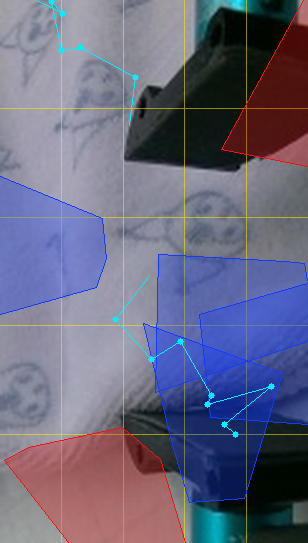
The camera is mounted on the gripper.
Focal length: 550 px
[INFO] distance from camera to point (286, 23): 7.2 cm
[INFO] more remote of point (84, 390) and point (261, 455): point (84, 390)
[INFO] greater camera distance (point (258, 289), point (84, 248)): point (84, 248)
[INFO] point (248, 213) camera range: 10.1 cm
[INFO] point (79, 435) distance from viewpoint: 9.8 cm
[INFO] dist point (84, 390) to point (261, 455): 4.4 cm
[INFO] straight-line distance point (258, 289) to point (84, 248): 4.5 cm
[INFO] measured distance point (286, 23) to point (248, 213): 3.6 cm
